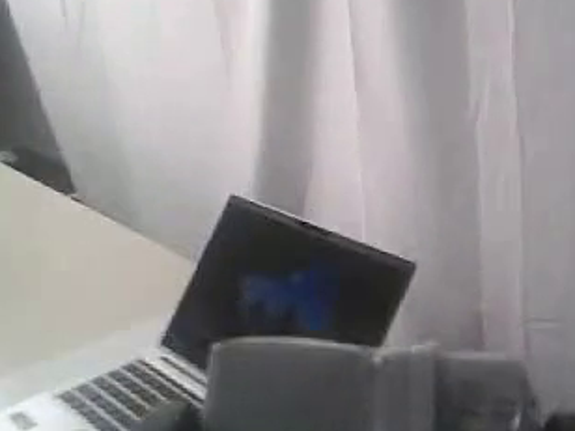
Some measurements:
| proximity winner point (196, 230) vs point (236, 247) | point (236, 247) |
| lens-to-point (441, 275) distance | 110.0 cm |
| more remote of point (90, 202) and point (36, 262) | point (90, 202) |
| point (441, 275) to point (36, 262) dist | 62.9 cm |
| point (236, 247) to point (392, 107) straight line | 24.3 cm |
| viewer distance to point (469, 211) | 101.9 cm |
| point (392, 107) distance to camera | 106.5 cm |
